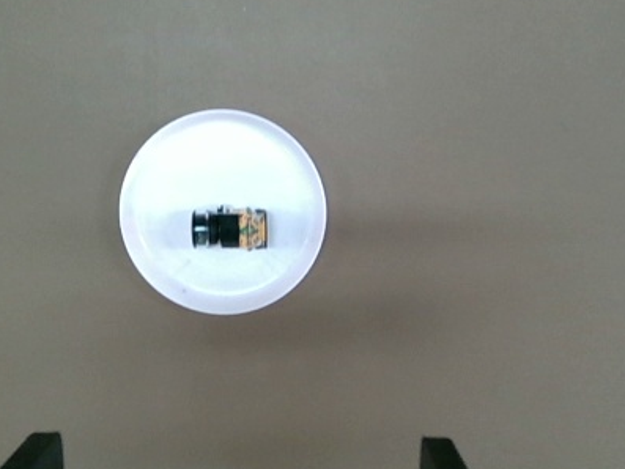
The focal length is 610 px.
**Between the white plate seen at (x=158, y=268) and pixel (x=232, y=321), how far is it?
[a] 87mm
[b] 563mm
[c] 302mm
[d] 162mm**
[a] 87mm

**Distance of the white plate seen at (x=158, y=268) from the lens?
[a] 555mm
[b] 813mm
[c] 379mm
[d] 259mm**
[a] 555mm

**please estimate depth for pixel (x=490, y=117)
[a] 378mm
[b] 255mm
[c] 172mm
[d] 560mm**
[d] 560mm

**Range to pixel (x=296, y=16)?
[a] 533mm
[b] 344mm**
[a] 533mm

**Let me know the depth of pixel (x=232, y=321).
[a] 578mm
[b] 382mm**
[a] 578mm

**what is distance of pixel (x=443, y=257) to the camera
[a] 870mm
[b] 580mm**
[b] 580mm

